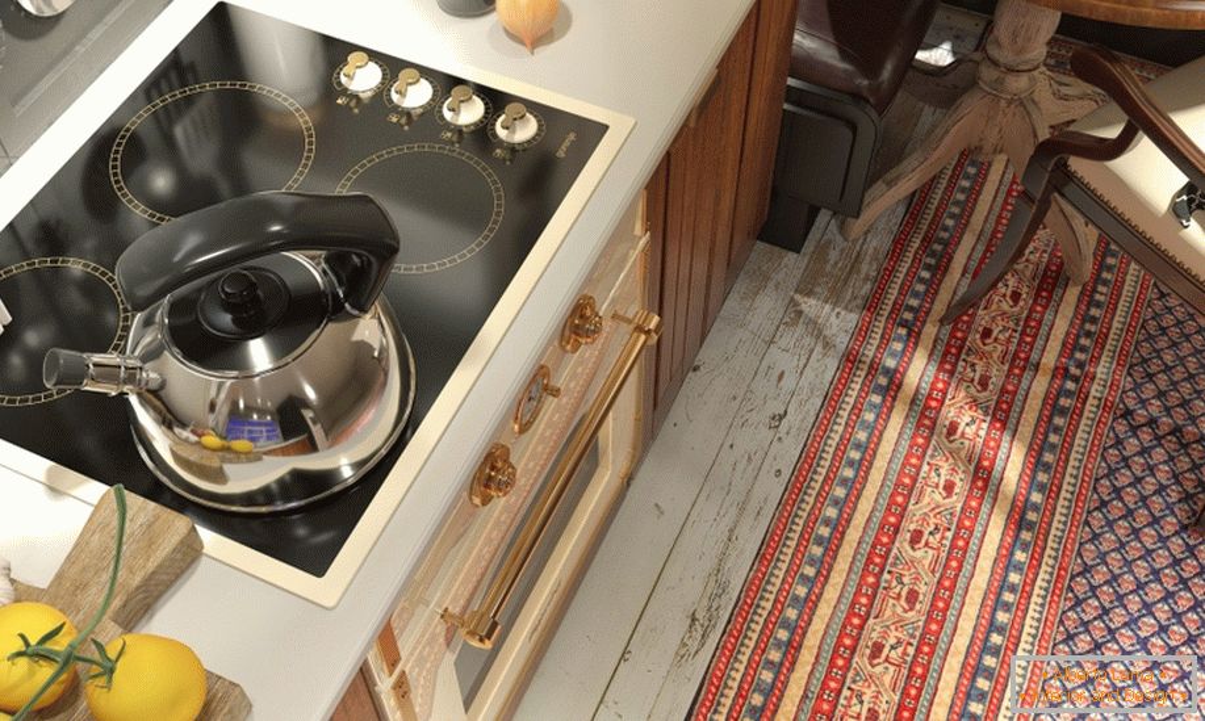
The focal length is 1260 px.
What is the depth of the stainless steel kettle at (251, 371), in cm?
93.9
